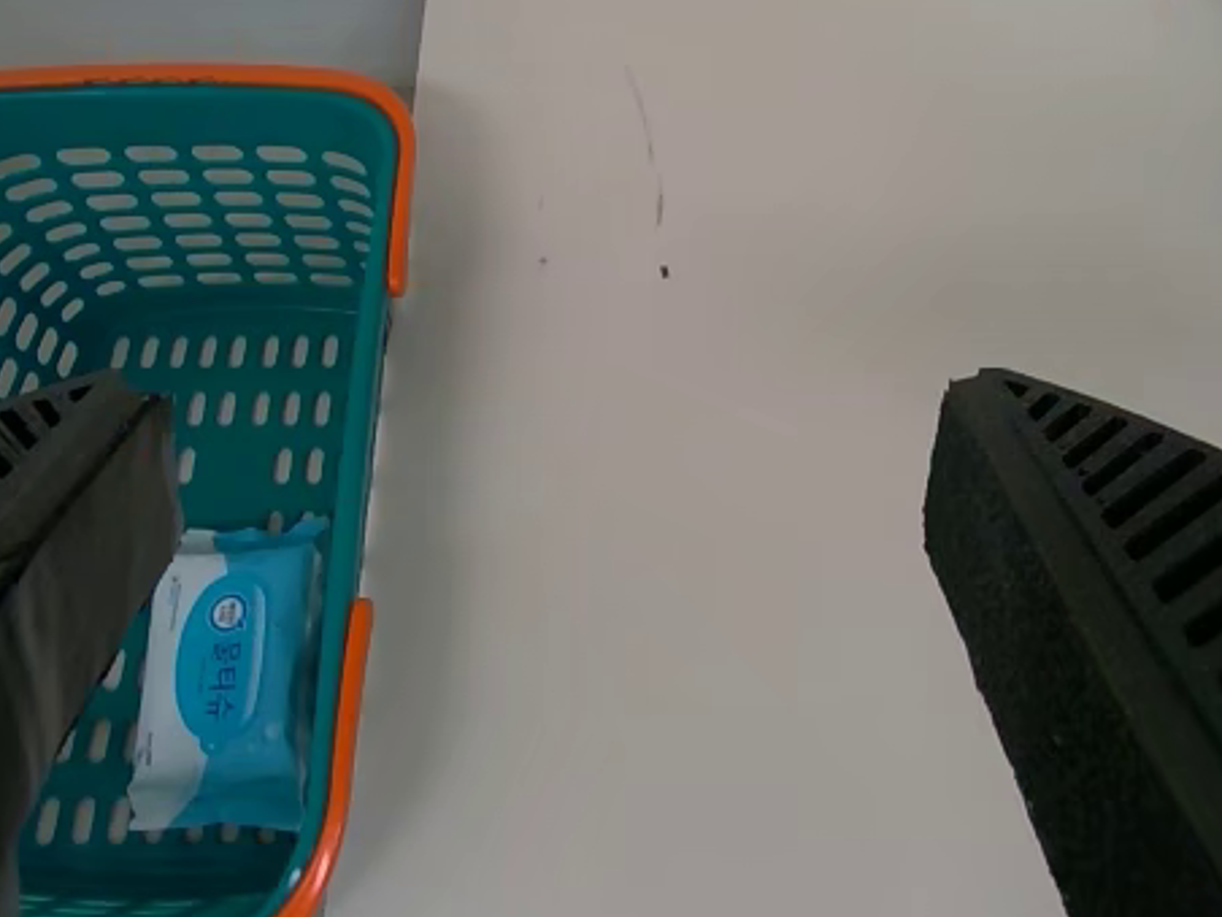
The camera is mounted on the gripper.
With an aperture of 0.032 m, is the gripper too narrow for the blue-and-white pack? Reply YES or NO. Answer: YES
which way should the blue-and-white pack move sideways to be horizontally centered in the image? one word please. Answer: right
